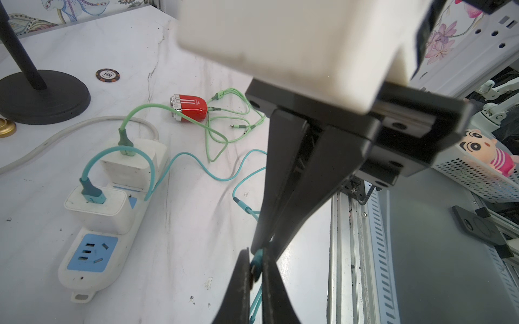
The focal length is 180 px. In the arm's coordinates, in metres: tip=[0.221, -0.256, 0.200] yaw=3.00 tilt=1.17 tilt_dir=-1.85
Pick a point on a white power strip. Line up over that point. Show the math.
White power strip: at (92, 252)
Spot straight below the gripper: (210, 293)
Gap right in the image ≈ -0.136 m
Gap up in the image ≈ 0.029 m
Image right, in the arm's axes = (cos(yaw), sin(yaw)) = (cos(3.00), sin(3.00)) = (-0.990, 0.141)
Image up, in the arm's axes = (-sin(yaw), cos(yaw)) = (-0.141, -0.990)
Move = gap right * image right + gap up * image up = -0.136 * (-0.990, 0.141) + 0.029 * (-0.141, -0.990) = (0.131, -0.048) m
Target = tip + move = (0.221, -0.256) + (0.131, -0.048) = (0.352, -0.304) m
Distance to move = sqrt(0.131^2 + (-0.048)^2) = 0.140 m
Already lined up (within 0.02 m)? 0.140 >= 0.02, so no
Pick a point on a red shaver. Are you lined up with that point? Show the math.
Red shaver: at (188, 108)
Spot straight below the gripper: (210, 293)
Gap right in the image ≈ -0.091 m
Gap up in the image ≈ 0.276 m
Image right, in the arm's axes = (cos(yaw), sin(yaw)) = (cos(3.00), sin(3.00)) = (-0.990, 0.141)
Image up, in the arm's axes = (-sin(yaw), cos(yaw)) = (-0.141, -0.990)
Move = gap right * image right + gap up * image up = -0.091 * (-0.990, 0.141) + 0.276 * (-0.141, -0.990) = (0.051, -0.286) m
Target = tip + move = (0.221, -0.256) + (0.051, -0.286) = (0.272, -0.542) m
Distance to move = sqrt(0.051^2 + (-0.286)^2) = 0.291 m
Lined up (within 0.02 m)? 0.291 >= 0.02, so no
